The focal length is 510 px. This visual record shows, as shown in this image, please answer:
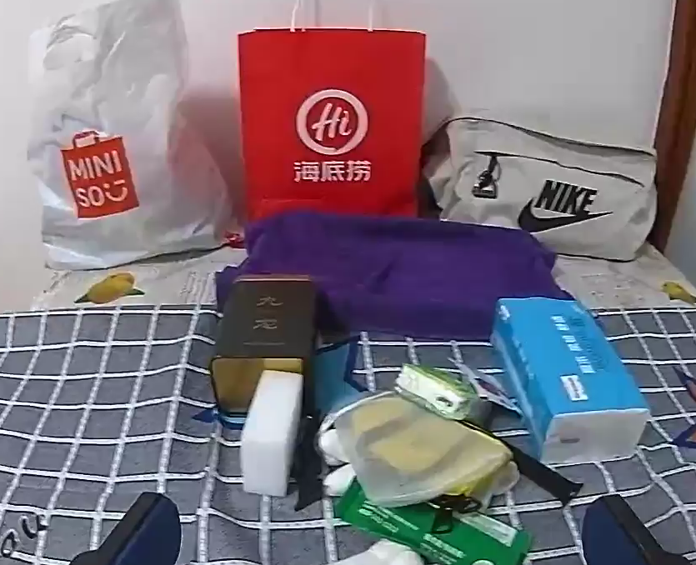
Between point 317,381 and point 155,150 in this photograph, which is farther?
point 155,150

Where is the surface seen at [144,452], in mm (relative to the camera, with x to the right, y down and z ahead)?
(-158, 125, 355)

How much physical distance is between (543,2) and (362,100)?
36.4 cm

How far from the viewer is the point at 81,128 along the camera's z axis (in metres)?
0.50

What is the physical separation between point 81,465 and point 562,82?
833 mm

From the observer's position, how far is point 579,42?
0.71 meters

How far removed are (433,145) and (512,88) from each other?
171 mm

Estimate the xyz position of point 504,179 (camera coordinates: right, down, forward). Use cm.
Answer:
(20.6, -14.1, 65.3)

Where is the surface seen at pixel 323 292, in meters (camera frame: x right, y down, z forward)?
(-0.023, 0.009, 0.484)

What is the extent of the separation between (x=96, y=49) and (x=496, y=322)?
49.9cm

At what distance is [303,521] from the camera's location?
312 millimetres

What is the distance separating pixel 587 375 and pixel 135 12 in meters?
0.55

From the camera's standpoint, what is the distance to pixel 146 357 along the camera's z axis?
1.470 feet

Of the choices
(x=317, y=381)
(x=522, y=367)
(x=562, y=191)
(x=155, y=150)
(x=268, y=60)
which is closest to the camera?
(x=522, y=367)

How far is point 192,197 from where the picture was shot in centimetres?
59.9

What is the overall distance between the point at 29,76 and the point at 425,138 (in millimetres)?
555

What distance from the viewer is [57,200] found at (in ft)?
1.81

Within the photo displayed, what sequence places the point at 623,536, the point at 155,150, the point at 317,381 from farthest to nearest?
the point at 155,150
the point at 317,381
the point at 623,536

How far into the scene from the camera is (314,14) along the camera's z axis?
66.1 cm

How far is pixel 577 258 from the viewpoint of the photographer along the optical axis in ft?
2.20

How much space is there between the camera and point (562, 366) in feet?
1.21

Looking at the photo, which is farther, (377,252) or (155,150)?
(377,252)

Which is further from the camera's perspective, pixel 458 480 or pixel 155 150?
pixel 155 150
